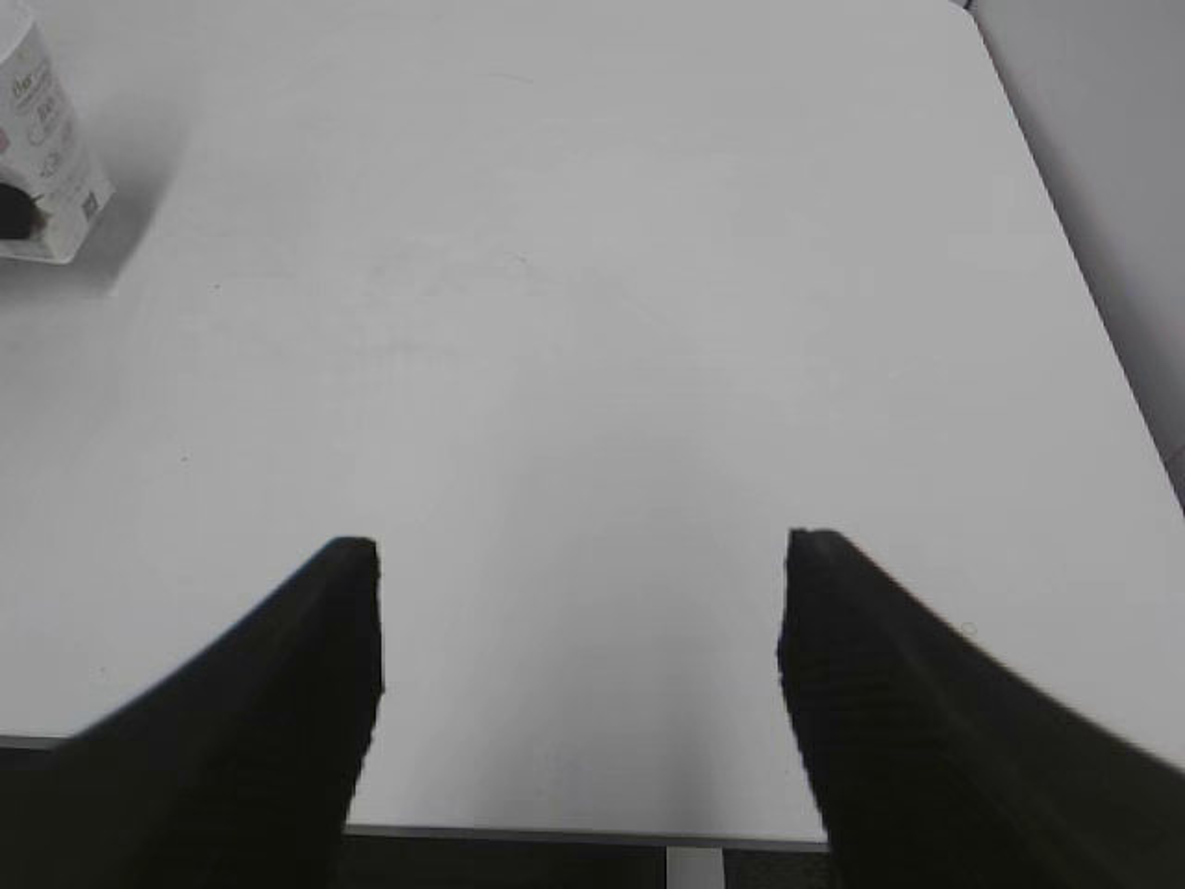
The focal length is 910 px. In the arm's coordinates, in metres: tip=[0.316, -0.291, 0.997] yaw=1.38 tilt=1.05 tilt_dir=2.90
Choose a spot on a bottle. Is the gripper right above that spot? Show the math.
Bottle: at (47, 130)
Going straight down, the gripper lands at: (516, 884)
Gap right in the picture ≈ -0.215 m
Gap up in the picture ≈ 0.284 m
Picture right, in the arm's axes = (cos(yaw), sin(yaw)) = (cos(1.38), sin(1.38)) = (0.190, 0.982)
Picture up, in the arm's axes = (-sin(yaw), cos(yaw)) = (-0.982, 0.190)
Move = gap right * picture right + gap up * picture up = -0.215 * (0.190, 0.982) + 0.284 * (-0.982, 0.190) = (-0.320, -0.157) m
Goal = tip + move = (0.316, -0.291) + (-0.320, -0.157) = (-0.004, -0.448) m
Distance to move = sqrt((-0.320)^2 + (-0.157)^2) = 0.356 m
Lined up (within 0.02 m)? 0.356 >= 0.02, so no
